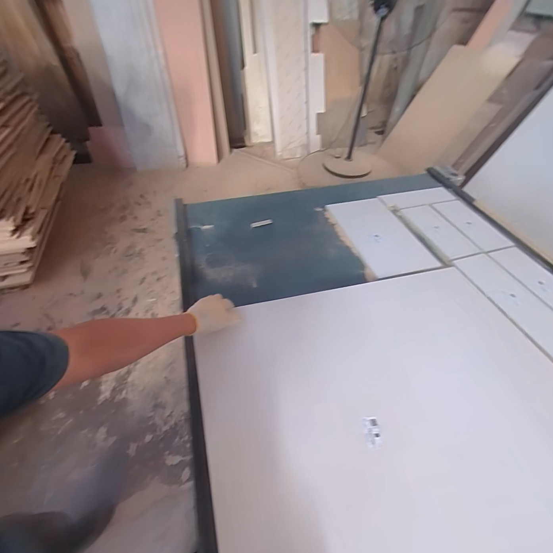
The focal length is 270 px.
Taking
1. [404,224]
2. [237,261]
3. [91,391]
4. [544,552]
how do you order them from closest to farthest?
[544,552]
[237,261]
[404,224]
[91,391]

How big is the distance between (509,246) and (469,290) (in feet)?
1.229

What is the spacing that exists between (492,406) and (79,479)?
1511 mm

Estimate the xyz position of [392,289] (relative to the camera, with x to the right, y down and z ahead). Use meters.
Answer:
(0.368, 0.041, 0.867)

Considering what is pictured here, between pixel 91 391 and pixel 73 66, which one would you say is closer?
pixel 91 391

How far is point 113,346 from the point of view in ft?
1.530

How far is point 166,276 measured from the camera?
6.023 feet

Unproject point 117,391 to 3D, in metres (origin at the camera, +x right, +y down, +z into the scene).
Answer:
(-0.784, 0.567, 1.352)

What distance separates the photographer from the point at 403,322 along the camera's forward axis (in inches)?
32.87

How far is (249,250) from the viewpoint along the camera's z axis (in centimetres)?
101.4

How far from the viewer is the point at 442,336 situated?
0.807 meters

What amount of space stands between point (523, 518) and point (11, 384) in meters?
0.883

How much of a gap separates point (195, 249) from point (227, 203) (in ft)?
0.966

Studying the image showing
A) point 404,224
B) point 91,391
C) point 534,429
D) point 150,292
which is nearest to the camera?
point 534,429

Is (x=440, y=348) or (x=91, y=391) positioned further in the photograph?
(x=91, y=391)

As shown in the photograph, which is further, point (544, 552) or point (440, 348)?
point (440, 348)

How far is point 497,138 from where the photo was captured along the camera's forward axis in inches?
81.82

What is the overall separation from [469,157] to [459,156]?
0.075 m

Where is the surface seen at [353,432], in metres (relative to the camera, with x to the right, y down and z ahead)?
(0.213, 0.429, 0.757)

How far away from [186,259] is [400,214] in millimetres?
896

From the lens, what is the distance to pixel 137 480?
1.154 meters

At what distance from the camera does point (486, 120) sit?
2.121 meters

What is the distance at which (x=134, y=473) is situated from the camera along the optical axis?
1.167 meters
